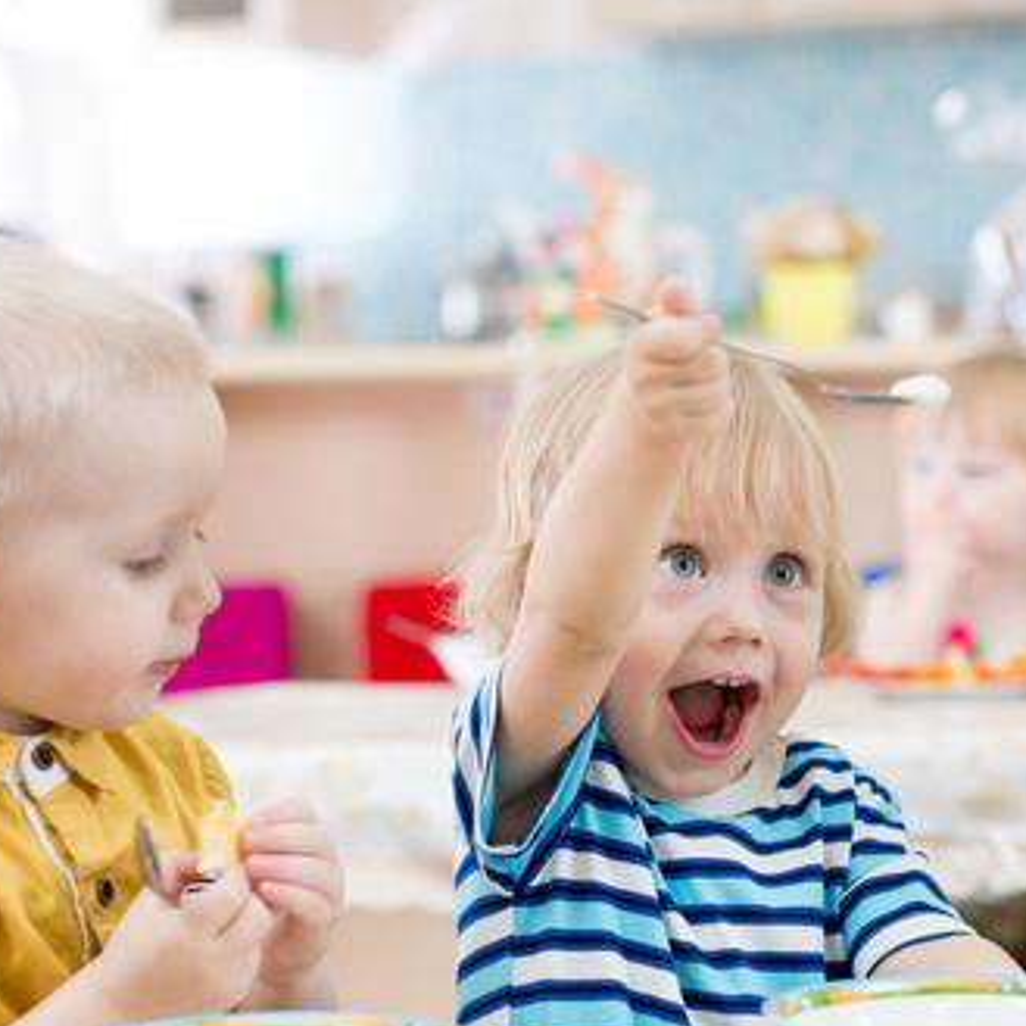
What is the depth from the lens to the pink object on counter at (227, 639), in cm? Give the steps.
Edge pixels: (176, 672), (292, 672)
Physical size parallel to the image plane ≈ 24.0 cm
Size in the image = 292 - 176 = 116 px
Focal length ≈ 2220 px
Depth = focal length * physical size / size in the image = 2220 * 24.0 / 116 = 459.3 cm
